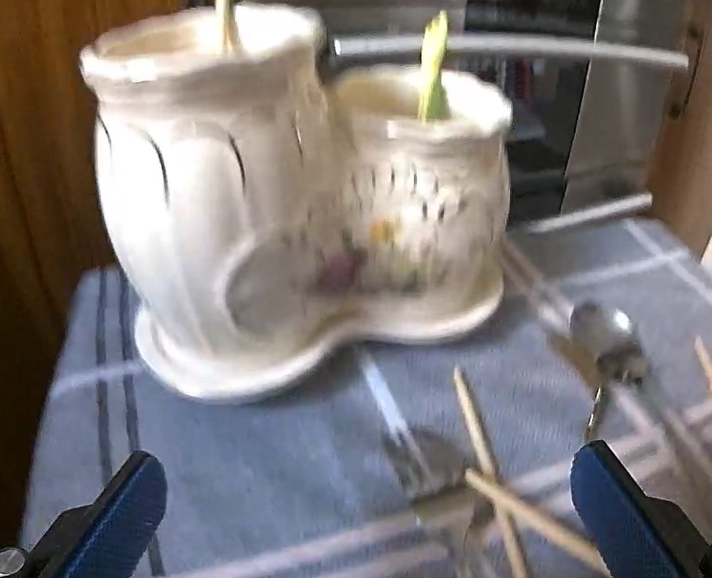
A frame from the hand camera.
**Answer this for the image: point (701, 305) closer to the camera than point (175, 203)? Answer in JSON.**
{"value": false}

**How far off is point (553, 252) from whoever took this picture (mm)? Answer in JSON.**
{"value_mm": 320}

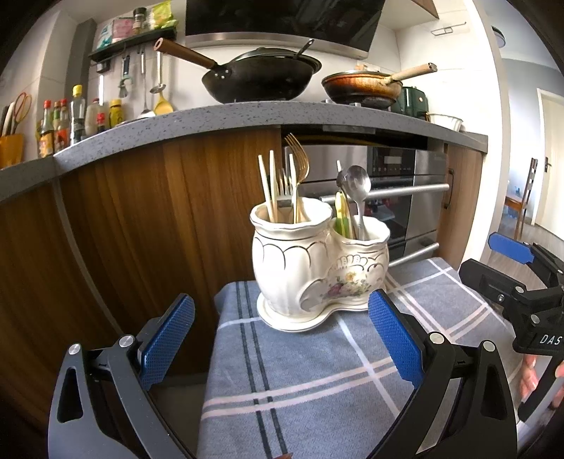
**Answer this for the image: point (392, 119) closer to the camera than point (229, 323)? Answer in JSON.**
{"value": false}

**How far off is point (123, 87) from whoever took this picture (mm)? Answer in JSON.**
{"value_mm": 543}

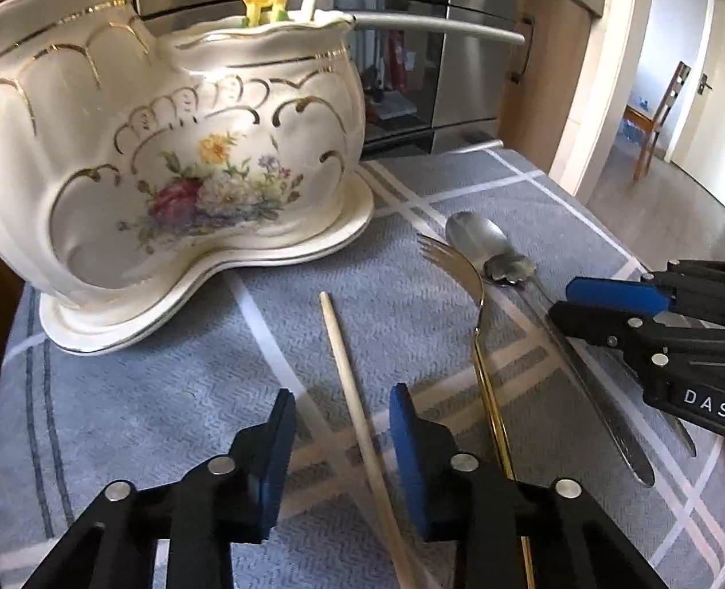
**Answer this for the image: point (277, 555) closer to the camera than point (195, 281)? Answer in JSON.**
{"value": true}

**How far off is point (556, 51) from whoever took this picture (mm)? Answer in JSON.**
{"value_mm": 568}

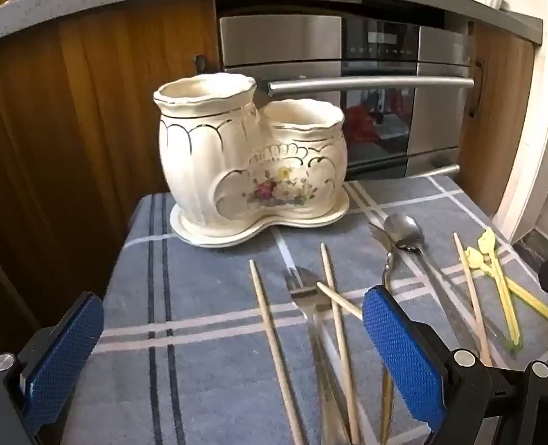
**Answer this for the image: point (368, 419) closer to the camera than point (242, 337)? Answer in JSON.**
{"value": true}

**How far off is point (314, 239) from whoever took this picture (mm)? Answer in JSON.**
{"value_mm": 320}

